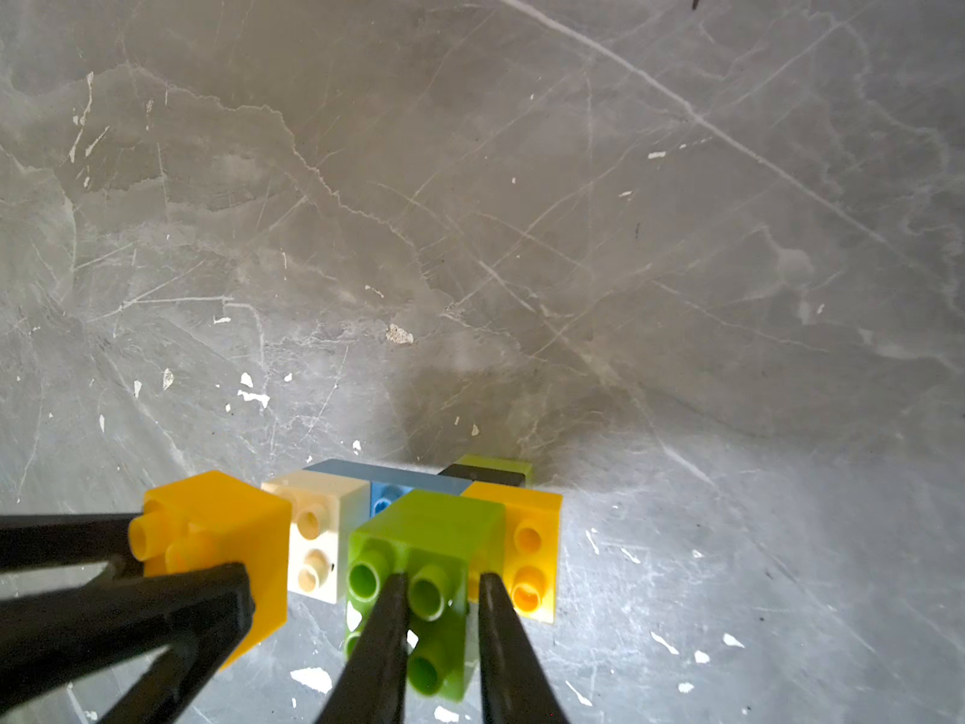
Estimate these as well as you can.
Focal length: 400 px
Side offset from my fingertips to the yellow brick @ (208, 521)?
Left: 5.5 cm.
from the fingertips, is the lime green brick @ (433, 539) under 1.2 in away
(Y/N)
Y.
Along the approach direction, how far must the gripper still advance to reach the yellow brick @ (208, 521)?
~0.6 cm.
